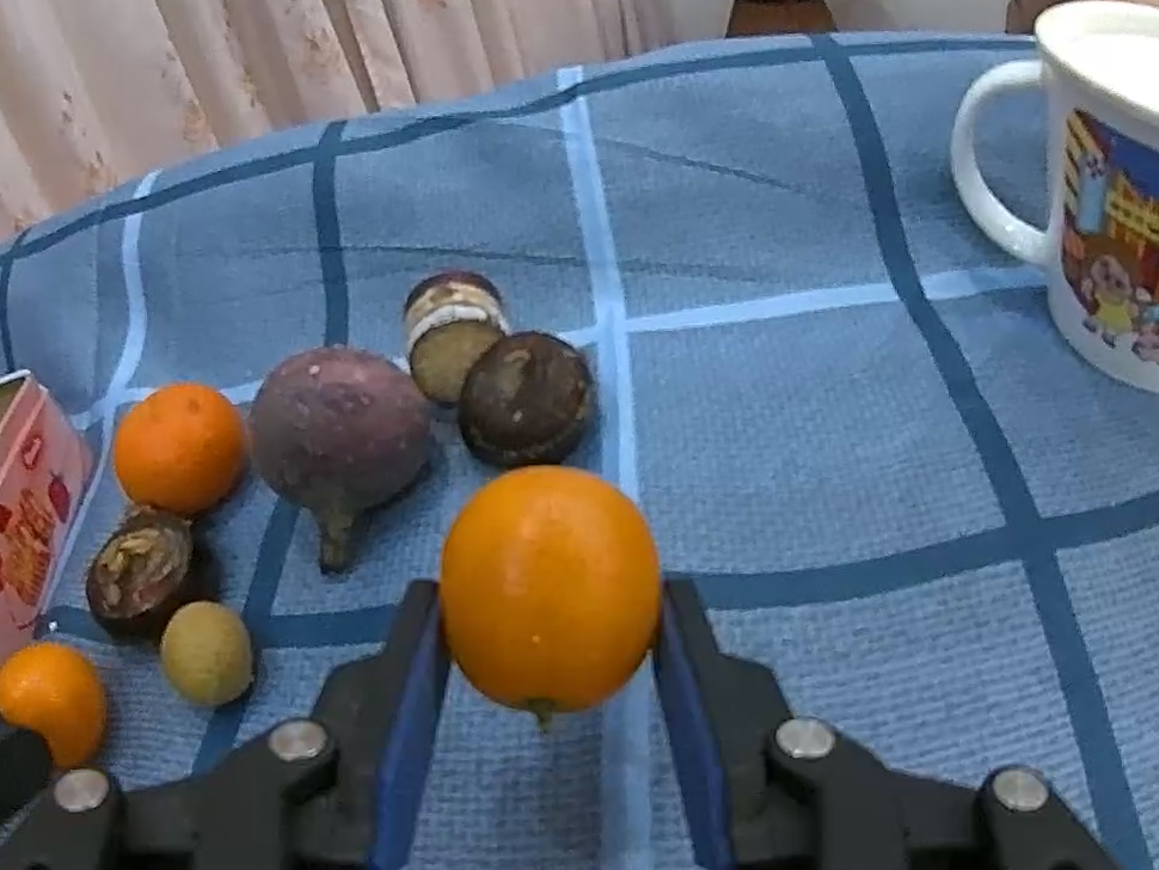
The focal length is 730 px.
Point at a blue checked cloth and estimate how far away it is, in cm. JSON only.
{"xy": [994, 584], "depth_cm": 14.7}
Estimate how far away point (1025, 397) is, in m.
0.18
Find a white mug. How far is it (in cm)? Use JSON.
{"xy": [1153, 256], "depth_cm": 14.1}
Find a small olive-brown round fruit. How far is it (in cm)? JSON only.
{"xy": [204, 644], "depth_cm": 16.4}
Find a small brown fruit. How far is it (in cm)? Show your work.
Position in the image: (529, 391)
Edge pixels: (461, 399), (593, 399)
Size in the image = 593 − 461 = 132 px
Physical size ≈ 3.7 cm
Depth = focal length × physical size ÷ size in the image = 730 × 3.7 ÷ 132 = 20.5 cm
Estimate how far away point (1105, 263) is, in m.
0.16
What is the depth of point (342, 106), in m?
1.29
